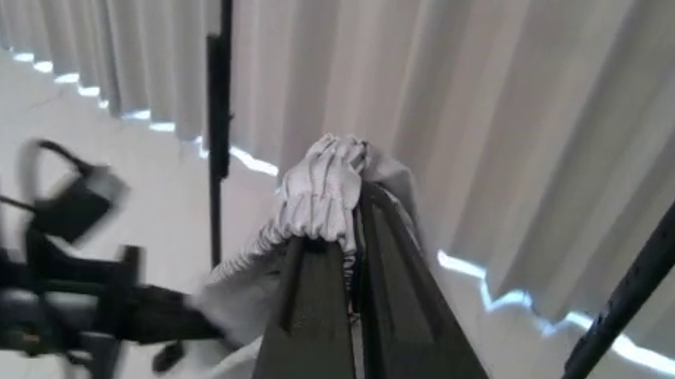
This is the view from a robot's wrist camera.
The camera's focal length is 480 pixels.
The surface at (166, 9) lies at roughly six feet from the camera.
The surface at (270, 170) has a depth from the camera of six feet.
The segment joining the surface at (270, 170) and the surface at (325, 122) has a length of one foot.
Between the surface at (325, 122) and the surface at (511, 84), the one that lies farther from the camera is the surface at (325, 122).
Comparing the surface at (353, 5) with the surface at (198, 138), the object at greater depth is the surface at (198, 138).
